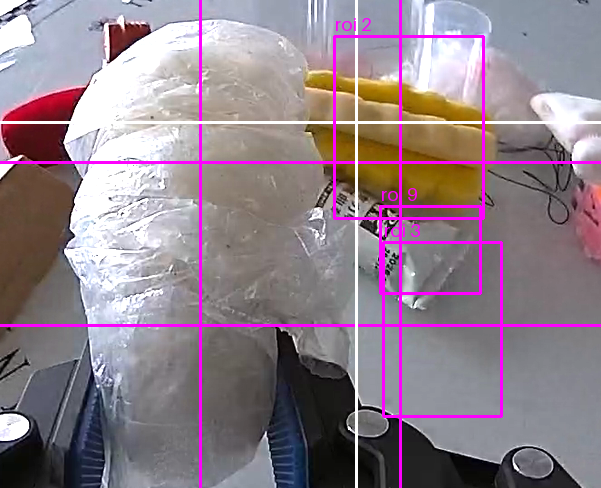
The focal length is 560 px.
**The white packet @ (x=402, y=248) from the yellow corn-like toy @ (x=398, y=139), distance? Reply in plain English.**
About 0.047 metres, straight-line.

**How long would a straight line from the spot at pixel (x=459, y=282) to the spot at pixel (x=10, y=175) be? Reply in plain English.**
It's about 0.214 metres.

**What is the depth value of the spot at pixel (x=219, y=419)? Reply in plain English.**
Roughly 0.096 metres.

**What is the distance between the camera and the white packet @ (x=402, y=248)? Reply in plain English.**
Roughly 0.235 metres.

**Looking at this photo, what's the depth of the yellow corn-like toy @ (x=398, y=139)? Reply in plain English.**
0.239 metres, roughly.

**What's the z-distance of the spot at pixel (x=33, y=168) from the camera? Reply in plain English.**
0.246 metres or so.

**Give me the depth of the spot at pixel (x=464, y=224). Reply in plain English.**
Somewhere near 0.267 metres.

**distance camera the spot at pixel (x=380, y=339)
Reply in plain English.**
Roughly 0.229 metres from the viewpoint.

